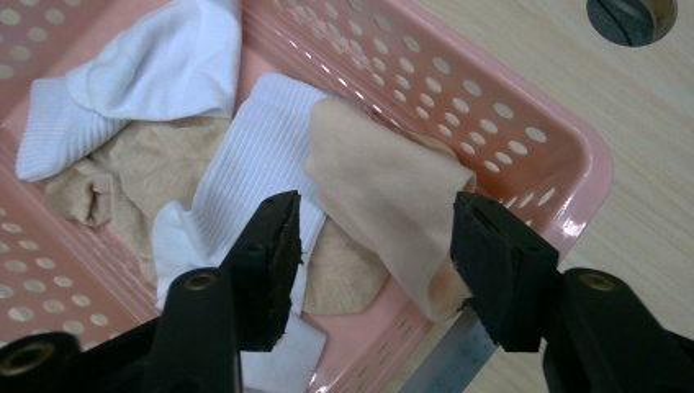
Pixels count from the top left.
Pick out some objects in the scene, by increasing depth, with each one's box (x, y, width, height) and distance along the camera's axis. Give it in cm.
beige sock: [306, 98, 169, 223]; 14.1 cm
pink plastic basket: [0, 0, 612, 391]; 14.7 cm
white sock: [152, 74, 174, 317]; 19.4 cm
beige sock: [44, 116, 187, 166]; 19.5 cm
white sock: [16, 0, 225, 180]; 20.9 cm

